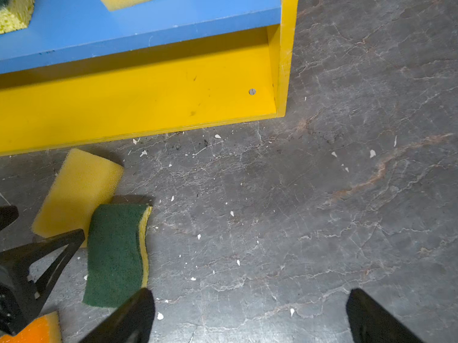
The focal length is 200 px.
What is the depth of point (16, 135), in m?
0.32
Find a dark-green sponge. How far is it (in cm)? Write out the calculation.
Location: (115, 247)
Edges: (88, 253), (147, 257)
Apparent size = sqrt((147 - 88)^2 + (257 - 253)^2) = 59 px
Real size ≈ 7.0 cm
Depth = focal length * real size / apparent size = 200 * 7.0 / 59 = 23.7 cm
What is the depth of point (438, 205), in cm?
24.1
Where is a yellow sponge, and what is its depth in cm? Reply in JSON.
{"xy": [85, 184], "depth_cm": 27.0}
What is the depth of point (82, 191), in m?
0.27
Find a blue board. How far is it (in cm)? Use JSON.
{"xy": [75, 30], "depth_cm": 16.5}
